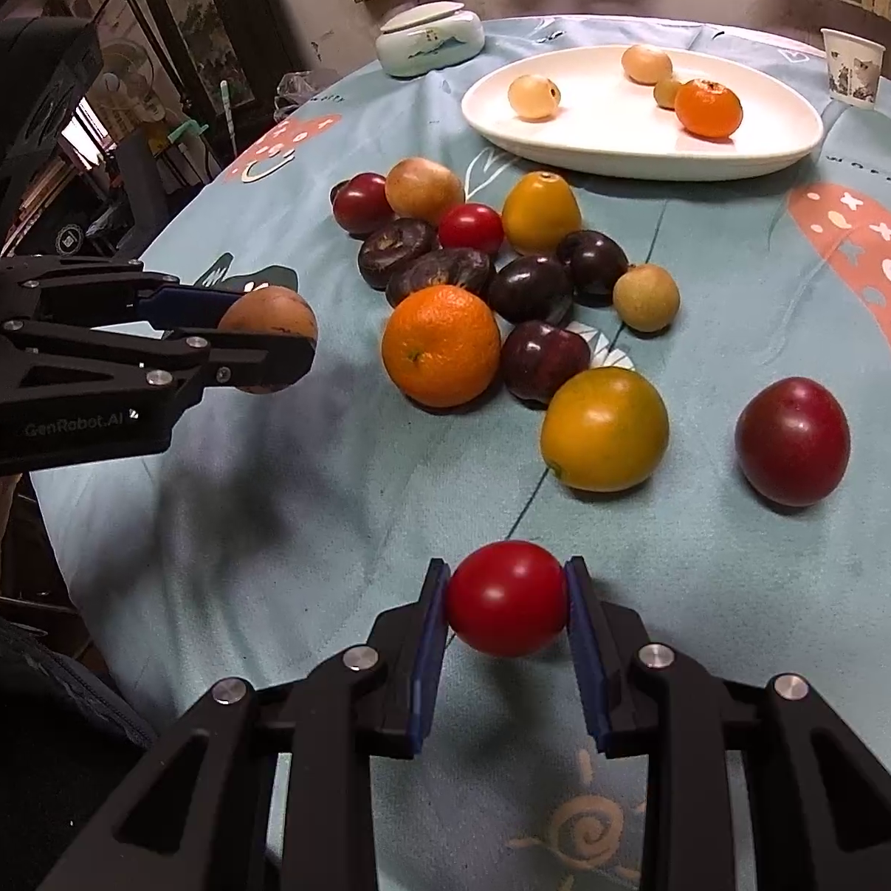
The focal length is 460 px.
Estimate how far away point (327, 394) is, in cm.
18.9
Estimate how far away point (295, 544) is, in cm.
16.0
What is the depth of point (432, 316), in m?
0.15
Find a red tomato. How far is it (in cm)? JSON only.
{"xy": [507, 599], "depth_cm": 10.2}
